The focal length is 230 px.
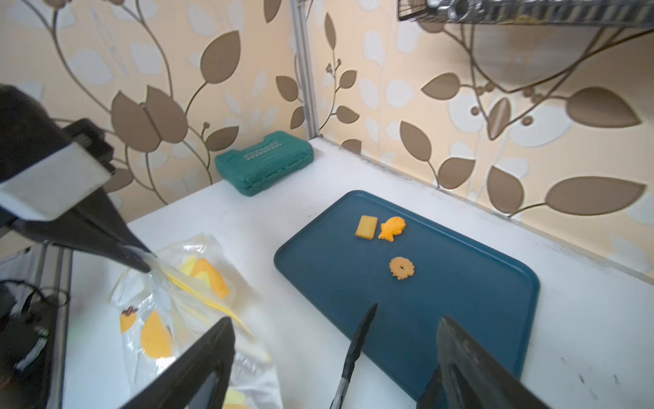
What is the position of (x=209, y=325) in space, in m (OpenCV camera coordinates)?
(-0.115, 0.109, 0.214)

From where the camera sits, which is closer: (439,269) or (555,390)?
(555,390)

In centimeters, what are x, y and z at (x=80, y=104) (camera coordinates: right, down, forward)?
(-54.4, -19.3, 49.3)

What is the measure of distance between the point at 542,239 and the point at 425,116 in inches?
12.80

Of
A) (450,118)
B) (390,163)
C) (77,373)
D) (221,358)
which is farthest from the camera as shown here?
(390,163)

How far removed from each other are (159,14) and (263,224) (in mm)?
510

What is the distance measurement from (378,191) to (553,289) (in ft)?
1.148

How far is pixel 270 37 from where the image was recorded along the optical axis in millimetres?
699

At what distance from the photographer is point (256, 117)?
765mm

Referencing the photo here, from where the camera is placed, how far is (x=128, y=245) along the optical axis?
7.69 inches

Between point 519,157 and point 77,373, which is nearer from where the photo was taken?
point 77,373

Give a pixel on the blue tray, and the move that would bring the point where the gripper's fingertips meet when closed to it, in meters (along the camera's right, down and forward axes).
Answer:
[460, 301], offset (0.192, 0.091, 0.250)

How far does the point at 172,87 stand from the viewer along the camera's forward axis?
58.7 centimetres

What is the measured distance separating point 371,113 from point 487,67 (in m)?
0.299

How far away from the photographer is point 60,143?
0.117 m

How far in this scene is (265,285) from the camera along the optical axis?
15.75 inches

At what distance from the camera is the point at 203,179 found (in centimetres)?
72.2

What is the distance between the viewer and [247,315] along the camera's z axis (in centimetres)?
36.1
